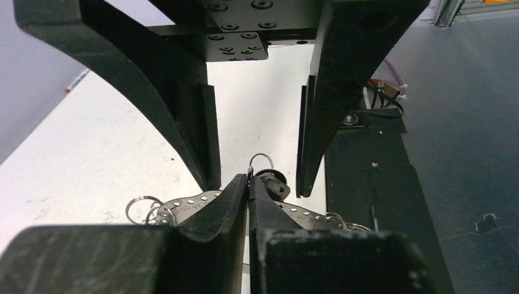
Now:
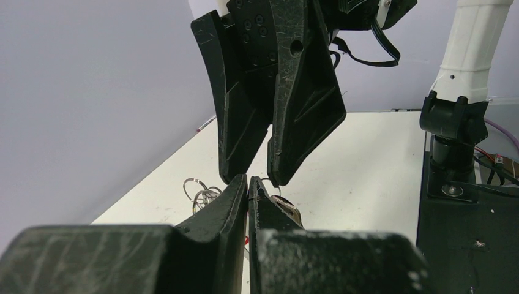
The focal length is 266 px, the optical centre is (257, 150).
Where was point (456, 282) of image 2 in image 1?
[360, 204]
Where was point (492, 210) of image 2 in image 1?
[381, 131]
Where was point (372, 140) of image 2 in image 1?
[272, 78]
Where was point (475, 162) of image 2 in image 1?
[364, 89]
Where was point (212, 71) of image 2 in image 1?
moved
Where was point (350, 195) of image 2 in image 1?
[259, 140]
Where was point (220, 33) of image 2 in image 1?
moved
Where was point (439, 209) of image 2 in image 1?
[340, 139]
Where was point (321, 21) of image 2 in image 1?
moved
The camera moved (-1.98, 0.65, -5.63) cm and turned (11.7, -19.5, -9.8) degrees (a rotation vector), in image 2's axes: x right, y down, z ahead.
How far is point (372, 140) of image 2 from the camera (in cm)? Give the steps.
In image 1: (272, 78)
Lens distortion: small
With the camera's turn undone = (272, 78) rotated by (-11.7, 19.5, 9.8) degrees = (375, 142)
Parallax in x = 375 − 372 = 3 px, too small to triangulate
Estimated depth ≈ 65.0 cm
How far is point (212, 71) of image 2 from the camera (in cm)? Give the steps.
In image 1: it moved, so can't triangulate
Estimated depth ≈ 18.8 cm
